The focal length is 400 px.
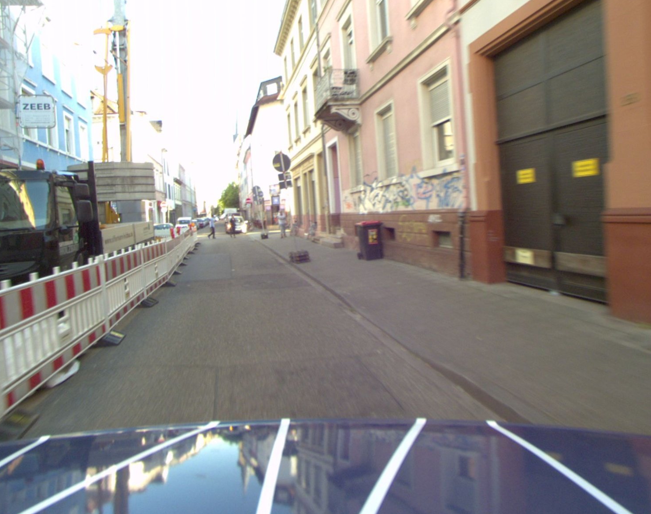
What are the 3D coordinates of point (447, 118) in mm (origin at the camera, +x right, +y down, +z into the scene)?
(2316, -2693, 7817)

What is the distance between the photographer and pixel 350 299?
746 cm

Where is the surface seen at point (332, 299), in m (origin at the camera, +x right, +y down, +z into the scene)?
(0.08, 0.77, 7.72)

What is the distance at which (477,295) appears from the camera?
696cm

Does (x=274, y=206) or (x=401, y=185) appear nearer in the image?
(x=401, y=185)

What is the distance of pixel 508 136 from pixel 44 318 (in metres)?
6.77

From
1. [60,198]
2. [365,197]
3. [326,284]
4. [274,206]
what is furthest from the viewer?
[274,206]

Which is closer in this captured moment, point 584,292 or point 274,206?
point 584,292

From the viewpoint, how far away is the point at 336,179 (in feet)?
52.6

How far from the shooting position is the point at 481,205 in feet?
22.6

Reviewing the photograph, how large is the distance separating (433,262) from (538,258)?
2346mm

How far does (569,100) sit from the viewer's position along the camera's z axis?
17.2 ft

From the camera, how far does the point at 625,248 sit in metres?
4.53

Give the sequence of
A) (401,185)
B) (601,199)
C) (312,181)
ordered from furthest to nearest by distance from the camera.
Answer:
(312,181) → (401,185) → (601,199)

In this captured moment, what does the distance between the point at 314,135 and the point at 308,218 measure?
4931mm

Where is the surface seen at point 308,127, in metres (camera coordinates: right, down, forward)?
(-0.91, -6.52, 19.64)

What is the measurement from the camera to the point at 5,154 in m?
13.1

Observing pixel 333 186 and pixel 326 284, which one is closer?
pixel 326 284

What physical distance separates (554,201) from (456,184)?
2022 mm

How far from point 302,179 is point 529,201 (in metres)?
16.0

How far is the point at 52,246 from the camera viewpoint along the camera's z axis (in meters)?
5.85

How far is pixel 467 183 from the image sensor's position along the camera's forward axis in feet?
23.3

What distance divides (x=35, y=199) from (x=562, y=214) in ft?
28.2
